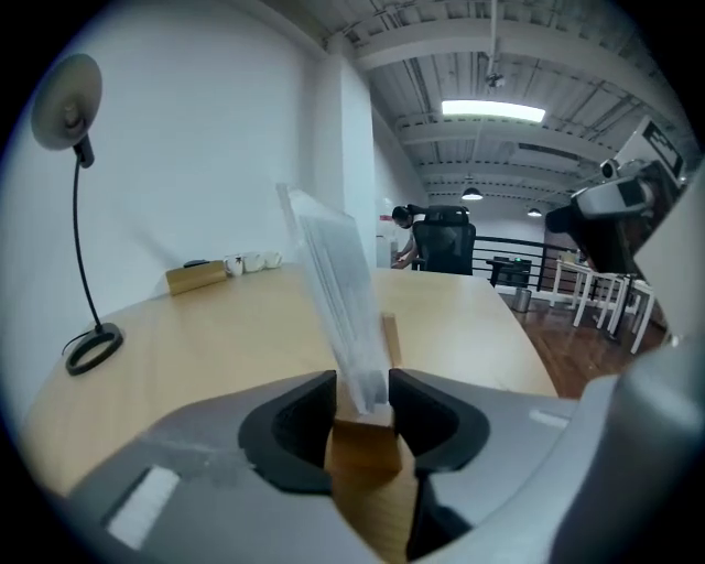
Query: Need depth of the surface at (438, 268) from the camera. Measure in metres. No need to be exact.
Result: It's about 1.17 m away.
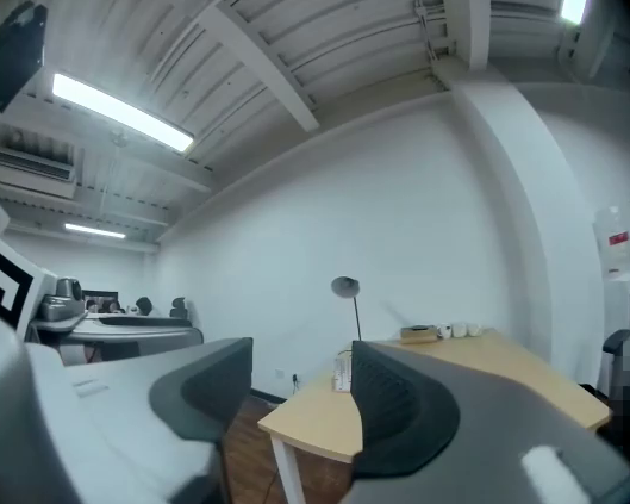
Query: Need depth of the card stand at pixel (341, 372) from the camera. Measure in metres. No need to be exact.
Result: It's about 0.64 m away.
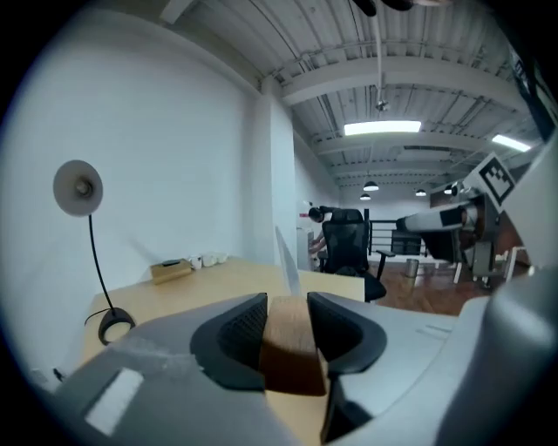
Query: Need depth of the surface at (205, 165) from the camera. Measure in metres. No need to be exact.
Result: It's about 0.84 m away.
